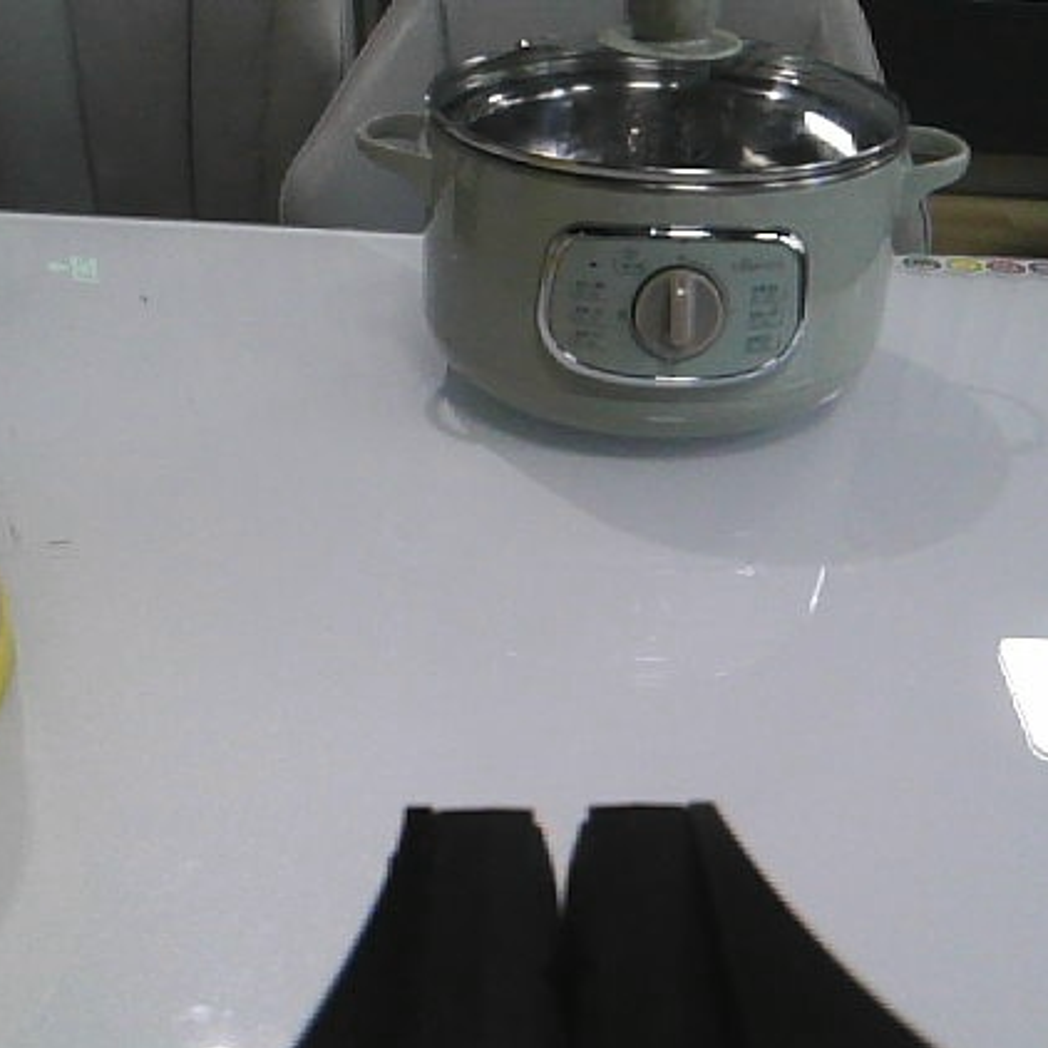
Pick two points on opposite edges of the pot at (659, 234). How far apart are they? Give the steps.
Actual size ~ 18.0 cm
Edge pixels: (661, 57), (669, 435)
Apparent size = sqrt((669 - 661)**2 + (435 - 57)**2) = 378 px
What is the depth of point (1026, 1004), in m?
0.356
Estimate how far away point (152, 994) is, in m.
0.351
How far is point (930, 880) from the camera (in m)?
0.390
